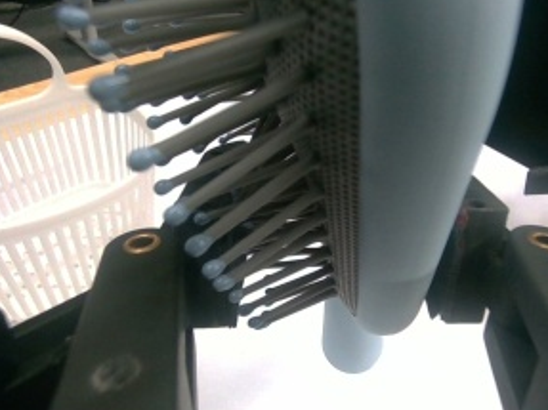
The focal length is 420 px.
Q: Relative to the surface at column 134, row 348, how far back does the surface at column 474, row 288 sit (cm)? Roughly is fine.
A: Approximately 3 centimetres.
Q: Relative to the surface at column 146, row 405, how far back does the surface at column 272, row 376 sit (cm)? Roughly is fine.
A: Approximately 21 centimetres.
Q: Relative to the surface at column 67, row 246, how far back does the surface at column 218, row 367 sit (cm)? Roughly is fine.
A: Approximately 4 centimetres.
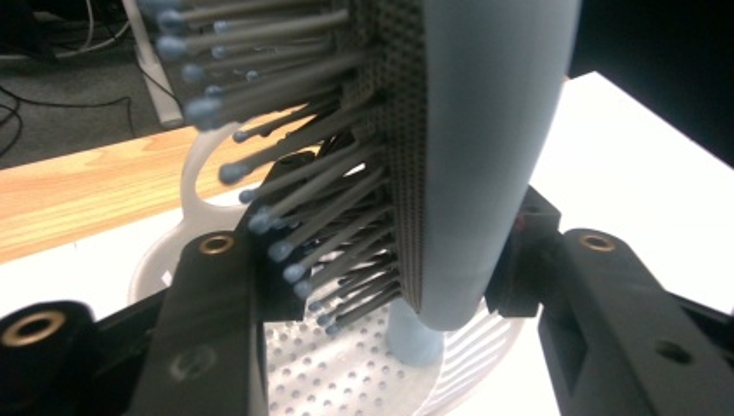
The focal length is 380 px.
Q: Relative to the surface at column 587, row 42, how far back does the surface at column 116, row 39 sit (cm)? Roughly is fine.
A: Approximately 86 centimetres.
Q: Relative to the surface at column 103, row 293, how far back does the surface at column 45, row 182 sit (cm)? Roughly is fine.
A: Approximately 6 centimetres.
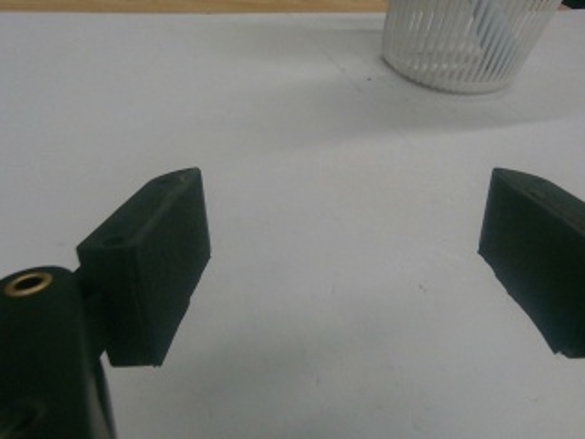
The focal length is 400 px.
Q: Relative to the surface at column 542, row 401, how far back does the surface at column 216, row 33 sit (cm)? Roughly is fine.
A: Approximately 20 centimetres.
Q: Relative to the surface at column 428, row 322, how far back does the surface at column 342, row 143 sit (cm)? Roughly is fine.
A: Approximately 9 centimetres.
